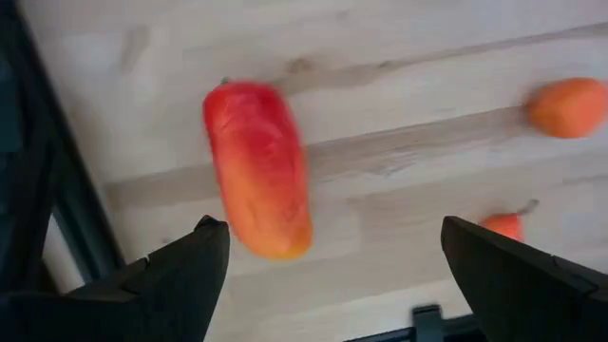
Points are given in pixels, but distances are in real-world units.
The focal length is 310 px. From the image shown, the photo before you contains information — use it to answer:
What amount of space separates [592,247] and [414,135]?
201 mm

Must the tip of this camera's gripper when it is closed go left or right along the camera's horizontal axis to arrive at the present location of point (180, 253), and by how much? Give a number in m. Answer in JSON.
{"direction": "left", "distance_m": 0.042}

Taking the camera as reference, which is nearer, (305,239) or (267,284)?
(305,239)

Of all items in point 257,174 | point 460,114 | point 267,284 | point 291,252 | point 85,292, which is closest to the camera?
point 85,292

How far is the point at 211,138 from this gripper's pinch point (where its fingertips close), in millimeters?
94

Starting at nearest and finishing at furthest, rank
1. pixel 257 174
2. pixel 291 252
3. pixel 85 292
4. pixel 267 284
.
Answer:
pixel 85 292 < pixel 257 174 < pixel 291 252 < pixel 267 284

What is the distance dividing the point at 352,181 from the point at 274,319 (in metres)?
0.137

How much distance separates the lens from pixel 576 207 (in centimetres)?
25.4

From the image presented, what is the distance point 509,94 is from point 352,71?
0.117m

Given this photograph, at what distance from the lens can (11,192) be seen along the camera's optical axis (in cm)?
16.0

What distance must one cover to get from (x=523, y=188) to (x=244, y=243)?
0.222 m

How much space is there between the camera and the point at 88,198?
20.4cm

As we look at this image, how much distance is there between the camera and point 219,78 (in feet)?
0.655

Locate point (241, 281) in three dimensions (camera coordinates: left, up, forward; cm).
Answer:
(5.2, -8.7, 24.7)

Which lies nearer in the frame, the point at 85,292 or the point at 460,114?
the point at 85,292

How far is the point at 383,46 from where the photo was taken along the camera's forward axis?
0.203 m

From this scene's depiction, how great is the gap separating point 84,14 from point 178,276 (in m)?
0.192

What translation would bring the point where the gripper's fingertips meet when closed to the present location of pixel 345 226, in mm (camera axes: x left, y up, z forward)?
(-20, -22, 131)

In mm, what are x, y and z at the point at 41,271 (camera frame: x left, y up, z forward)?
(183, -67, 210)

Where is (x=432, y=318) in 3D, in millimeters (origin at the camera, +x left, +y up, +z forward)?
(-111, -127, 268)

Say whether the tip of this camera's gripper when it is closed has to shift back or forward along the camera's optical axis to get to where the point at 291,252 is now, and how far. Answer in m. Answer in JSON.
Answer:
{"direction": "forward", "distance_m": 0.085}

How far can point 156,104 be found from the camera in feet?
0.659

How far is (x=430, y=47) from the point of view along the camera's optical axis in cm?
20.6

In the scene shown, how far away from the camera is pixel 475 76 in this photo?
21.4cm

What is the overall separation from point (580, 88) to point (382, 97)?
12.9cm

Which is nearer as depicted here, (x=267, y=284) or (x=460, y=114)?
(x=460, y=114)

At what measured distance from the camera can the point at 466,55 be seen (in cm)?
20.9
